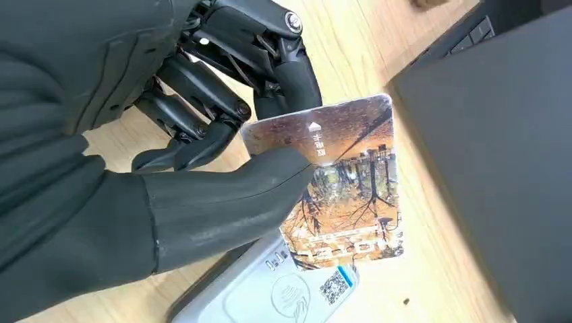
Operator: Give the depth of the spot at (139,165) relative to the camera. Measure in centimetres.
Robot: Depth: 14.9 centimetres.
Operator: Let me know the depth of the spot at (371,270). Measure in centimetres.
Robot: Around 27.7 centimetres.
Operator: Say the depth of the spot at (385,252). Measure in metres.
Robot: About 0.168 metres from the camera.
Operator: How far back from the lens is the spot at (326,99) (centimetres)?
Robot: That's 24.5 centimetres.
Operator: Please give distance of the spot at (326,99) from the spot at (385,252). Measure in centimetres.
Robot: The distance is about 13.2 centimetres.
